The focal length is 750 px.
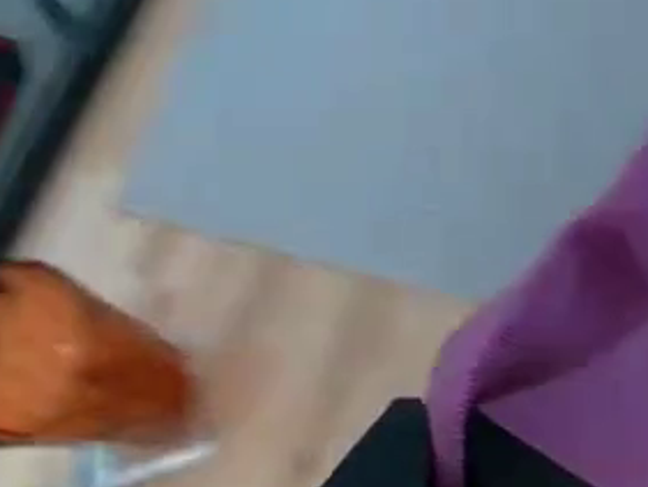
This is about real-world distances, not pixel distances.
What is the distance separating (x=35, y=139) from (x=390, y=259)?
27.2cm

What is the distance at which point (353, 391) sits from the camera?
40.2 cm

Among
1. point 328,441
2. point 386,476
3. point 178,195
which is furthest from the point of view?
point 178,195

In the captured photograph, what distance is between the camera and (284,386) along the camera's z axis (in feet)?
1.374

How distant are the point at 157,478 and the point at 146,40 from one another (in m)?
0.305

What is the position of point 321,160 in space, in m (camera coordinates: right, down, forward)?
(-0.001, -0.050, 0.462)

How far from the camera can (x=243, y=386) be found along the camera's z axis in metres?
0.429

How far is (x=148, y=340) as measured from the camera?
0.411 m

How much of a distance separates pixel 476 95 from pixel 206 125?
0.178 metres

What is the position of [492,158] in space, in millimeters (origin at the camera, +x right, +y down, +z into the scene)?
(95, -47, 420)

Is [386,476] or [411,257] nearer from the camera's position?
[386,476]

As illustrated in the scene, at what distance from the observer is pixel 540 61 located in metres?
0.430

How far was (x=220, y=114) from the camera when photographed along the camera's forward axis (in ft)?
1.648

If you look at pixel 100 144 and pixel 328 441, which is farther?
pixel 100 144

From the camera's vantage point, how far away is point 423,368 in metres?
0.393

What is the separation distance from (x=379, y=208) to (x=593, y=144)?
123 millimetres

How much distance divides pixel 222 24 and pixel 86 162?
133mm

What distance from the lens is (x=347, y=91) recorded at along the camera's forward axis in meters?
0.472

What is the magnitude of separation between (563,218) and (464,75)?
109mm

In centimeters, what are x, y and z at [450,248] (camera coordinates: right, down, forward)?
(7.0, 0.3, 41.0)

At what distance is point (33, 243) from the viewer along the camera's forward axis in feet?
1.722

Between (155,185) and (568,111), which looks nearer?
(568,111)

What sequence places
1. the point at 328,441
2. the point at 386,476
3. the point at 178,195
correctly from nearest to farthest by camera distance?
the point at 386,476 → the point at 328,441 → the point at 178,195
